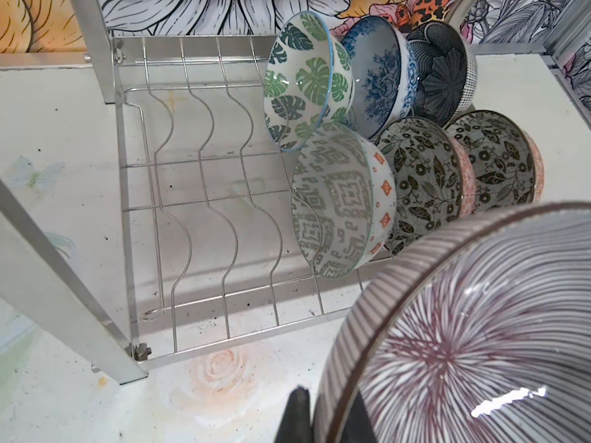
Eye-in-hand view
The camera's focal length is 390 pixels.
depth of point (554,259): 0.10 m
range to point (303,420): 0.08 m
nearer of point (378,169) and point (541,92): point (378,169)
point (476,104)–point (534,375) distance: 0.48 m
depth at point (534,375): 0.12 m
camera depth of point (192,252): 0.37 m
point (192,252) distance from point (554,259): 0.32 m
